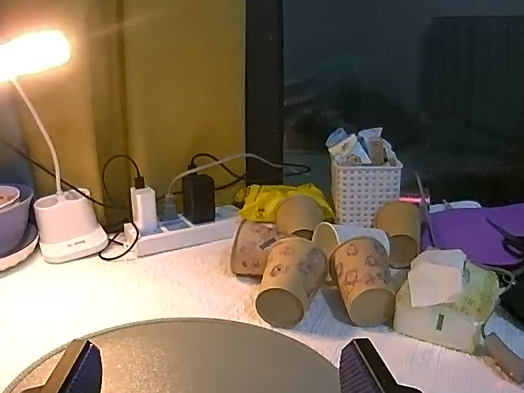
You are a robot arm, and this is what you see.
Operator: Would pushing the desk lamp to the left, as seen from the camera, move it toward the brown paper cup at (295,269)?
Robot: no
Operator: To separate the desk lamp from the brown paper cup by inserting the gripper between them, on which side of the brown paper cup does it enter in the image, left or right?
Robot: left
